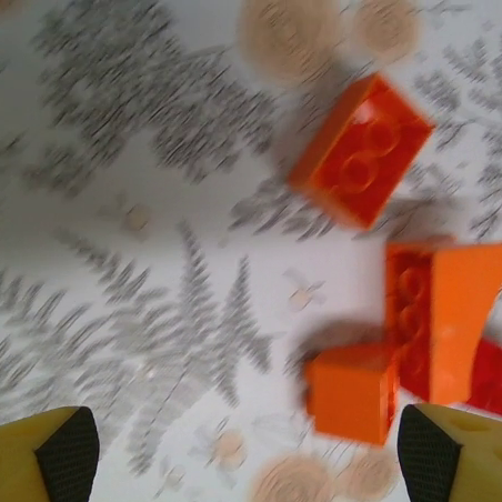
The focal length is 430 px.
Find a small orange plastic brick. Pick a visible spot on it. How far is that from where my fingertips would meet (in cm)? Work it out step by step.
Where the fingertips would meet: at (247, 425), depth ≈ 9.4 cm
Small orange plastic brick: at (370, 139), depth ≈ 15.6 cm
Forward = object depth - fingertip depth = 15.6 - 9.4 = 6.2 cm
Right of the fingertips ≈ 4.6 cm
Down from the fingertips ≈ -8.1 cm
Straight-line distance = √(forward² + right² + down²) = √(6.2² + 4.6² + (-8.1)²) = 11.2 cm
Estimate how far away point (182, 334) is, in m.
0.17
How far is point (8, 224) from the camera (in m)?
0.14
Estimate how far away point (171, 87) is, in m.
0.15
